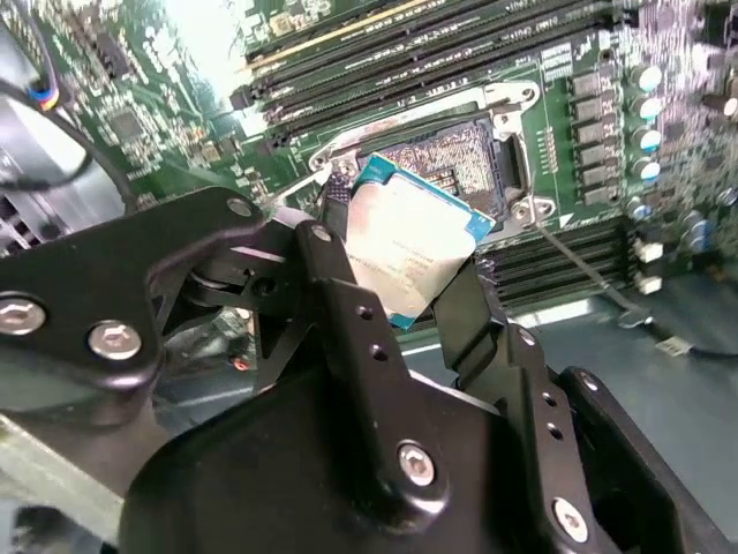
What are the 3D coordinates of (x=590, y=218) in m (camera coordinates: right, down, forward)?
(0.109, -0.027, 0.222)

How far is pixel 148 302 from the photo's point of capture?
2.72 inches

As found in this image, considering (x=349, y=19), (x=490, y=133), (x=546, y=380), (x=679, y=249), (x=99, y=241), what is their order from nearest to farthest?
(x=99, y=241), (x=546, y=380), (x=349, y=19), (x=490, y=133), (x=679, y=249)

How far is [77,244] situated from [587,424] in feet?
0.36

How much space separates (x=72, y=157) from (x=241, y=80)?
0.344 feet

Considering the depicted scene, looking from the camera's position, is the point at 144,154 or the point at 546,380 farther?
the point at 144,154

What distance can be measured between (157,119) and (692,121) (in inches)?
9.11

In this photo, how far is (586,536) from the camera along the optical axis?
65mm

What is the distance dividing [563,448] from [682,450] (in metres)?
0.14

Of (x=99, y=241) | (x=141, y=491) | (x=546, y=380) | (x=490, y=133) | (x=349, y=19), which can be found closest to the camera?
(x=141, y=491)

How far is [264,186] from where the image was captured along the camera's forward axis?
0.22 metres

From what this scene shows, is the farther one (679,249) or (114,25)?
(679,249)

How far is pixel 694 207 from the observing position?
21.7 cm

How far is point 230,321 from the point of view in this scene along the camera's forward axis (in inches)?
10.48

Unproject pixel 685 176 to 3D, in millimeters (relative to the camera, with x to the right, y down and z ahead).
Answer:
(146, -45, 208)

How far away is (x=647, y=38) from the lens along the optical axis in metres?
0.18

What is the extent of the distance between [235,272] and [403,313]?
0.240ft

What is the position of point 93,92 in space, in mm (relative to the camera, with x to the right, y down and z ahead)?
(-116, -77, 193)

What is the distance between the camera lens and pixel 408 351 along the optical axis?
0.27 metres

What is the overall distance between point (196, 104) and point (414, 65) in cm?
9.4

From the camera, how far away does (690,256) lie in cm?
23.3

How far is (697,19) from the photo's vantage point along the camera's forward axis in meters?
0.17
